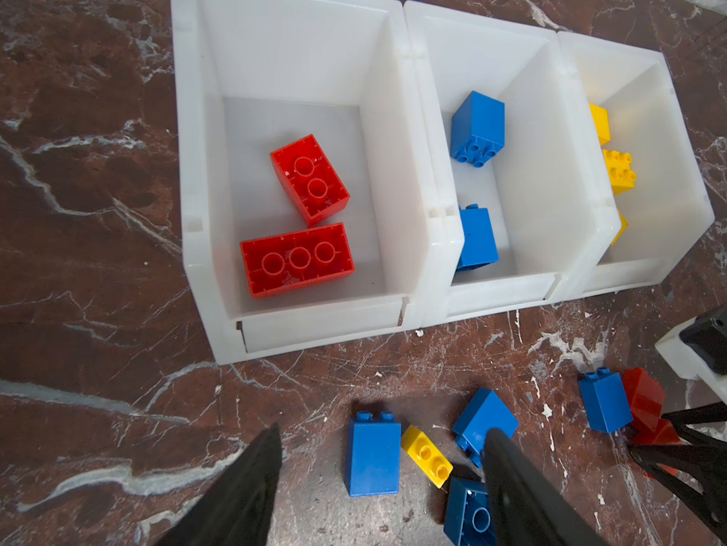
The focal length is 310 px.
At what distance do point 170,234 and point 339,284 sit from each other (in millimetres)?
110

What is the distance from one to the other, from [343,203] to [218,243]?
9.0 centimetres

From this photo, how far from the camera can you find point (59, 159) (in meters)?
0.192

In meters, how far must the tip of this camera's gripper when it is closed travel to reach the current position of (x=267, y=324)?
0.091

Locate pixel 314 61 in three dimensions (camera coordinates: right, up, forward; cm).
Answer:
(-3.2, 12.8, 20.0)

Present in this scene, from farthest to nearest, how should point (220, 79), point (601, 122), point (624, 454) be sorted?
1. point (601, 122)
2. point (624, 454)
3. point (220, 79)

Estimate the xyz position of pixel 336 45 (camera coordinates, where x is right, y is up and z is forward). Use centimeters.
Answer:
(-1.7, 13.3, 19.1)

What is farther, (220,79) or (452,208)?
(220,79)

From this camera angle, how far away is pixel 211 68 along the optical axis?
7.00 inches

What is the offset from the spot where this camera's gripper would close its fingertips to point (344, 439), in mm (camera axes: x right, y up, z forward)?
(-18, -52, 107)

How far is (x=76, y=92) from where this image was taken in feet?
0.659

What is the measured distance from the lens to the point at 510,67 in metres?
0.227

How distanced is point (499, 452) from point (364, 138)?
22.0 cm

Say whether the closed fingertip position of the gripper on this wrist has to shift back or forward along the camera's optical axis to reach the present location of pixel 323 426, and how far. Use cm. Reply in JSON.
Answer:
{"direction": "forward", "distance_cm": 10.5}

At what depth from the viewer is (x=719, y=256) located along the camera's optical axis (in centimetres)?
34.1

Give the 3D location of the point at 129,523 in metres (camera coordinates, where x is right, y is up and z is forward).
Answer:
(-0.123, -0.124, 0.169)

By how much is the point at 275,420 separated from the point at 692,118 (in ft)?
1.943

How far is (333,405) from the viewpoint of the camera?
0.204 m

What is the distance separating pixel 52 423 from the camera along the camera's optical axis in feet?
0.554

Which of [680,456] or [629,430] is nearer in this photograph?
[680,456]

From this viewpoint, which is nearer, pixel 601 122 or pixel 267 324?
pixel 267 324

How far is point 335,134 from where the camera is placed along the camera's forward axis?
0.238m

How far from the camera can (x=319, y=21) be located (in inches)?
6.91

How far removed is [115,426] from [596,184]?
0.320 m

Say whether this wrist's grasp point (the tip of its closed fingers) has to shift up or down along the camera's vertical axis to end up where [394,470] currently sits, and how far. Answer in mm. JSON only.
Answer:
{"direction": "down", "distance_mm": 66}

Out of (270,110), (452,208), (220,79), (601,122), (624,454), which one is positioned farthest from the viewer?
(601,122)

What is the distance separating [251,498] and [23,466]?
0.170 meters
